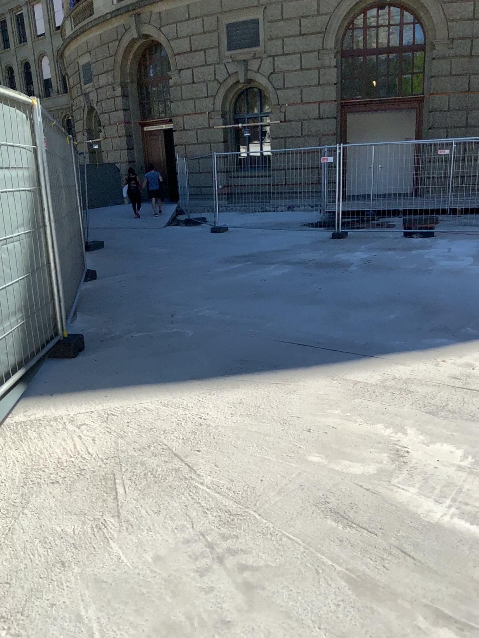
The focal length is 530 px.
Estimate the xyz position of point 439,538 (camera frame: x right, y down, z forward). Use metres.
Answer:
(0.78, 0.87, 2.09)

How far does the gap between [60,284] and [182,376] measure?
1487 mm

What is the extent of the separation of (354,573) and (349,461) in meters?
0.77

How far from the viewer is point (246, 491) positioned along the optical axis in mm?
2447

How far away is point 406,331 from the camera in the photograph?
4.60 meters

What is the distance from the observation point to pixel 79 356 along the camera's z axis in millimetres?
4301

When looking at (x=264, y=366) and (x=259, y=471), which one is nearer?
(x=259, y=471)

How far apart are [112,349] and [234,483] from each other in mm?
2284

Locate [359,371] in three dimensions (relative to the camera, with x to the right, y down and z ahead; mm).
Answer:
(858, 392, 3828)

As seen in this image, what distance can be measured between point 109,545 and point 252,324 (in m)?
3.04

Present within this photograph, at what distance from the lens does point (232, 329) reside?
4.85 meters

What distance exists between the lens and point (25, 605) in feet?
5.97

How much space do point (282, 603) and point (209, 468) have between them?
0.91 meters

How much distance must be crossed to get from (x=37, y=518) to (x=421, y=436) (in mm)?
1958

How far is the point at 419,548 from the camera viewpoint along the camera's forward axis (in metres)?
2.05

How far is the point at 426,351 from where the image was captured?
164 inches

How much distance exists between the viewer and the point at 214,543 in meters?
2.11

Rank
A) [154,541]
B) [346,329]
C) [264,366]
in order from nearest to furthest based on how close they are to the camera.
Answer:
[154,541] < [264,366] < [346,329]

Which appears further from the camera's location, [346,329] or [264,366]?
[346,329]

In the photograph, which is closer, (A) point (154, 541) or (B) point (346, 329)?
(A) point (154, 541)

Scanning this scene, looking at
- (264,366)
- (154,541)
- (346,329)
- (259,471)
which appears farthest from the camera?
(346,329)

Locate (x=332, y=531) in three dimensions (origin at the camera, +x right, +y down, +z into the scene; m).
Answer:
(0.37, 0.87, 2.16)

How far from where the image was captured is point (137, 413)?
10.7ft
